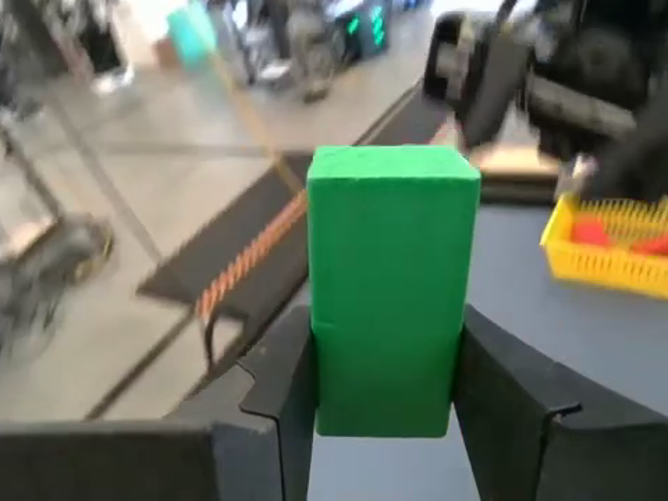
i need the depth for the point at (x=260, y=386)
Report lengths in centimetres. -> 6.8
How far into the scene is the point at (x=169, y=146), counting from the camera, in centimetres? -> 380.0
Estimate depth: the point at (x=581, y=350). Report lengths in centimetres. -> 43.6
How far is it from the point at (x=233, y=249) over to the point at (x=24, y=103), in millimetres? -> 3295
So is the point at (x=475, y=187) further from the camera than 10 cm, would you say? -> No.
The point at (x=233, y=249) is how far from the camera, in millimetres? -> 2318
